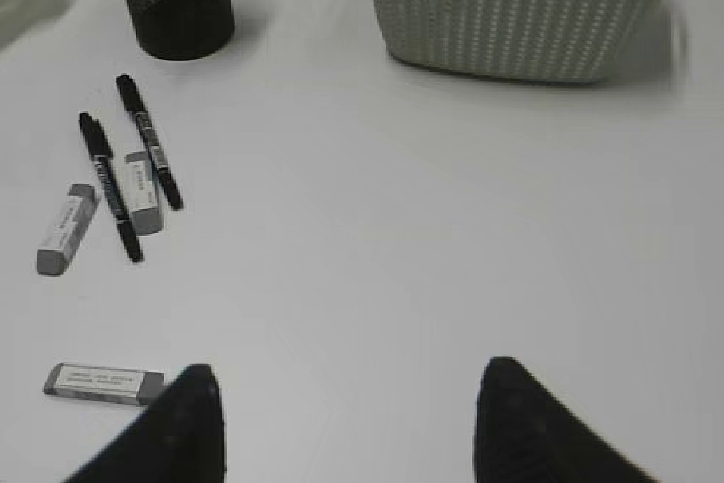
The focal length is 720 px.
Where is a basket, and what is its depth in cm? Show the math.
Location: (509, 10)
Opposite edges: (378, 13), (648, 13)
Size in the image = 648 - 378 = 270 px
Physical size ≈ 17.2 cm
Distance = focal length × physical size / size in the image = 720 × 17.2 / 270 = 45.9 cm
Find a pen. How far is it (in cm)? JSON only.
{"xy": [100, 150], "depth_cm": 46.0}
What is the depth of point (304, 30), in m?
0.551
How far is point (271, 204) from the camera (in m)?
0.440
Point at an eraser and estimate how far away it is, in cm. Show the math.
Location: (126, 387)
Opposite edges: (102, 402), (105, 367)
Size in the image = √((105 - 102)² + (402 - 367)²) = 35 px
Physical size ≈ 1.7 cm
Distance = focal length × physical size / size in the image = 720 × 1.7 / 35 = 35.0 cm
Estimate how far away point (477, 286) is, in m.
0.398
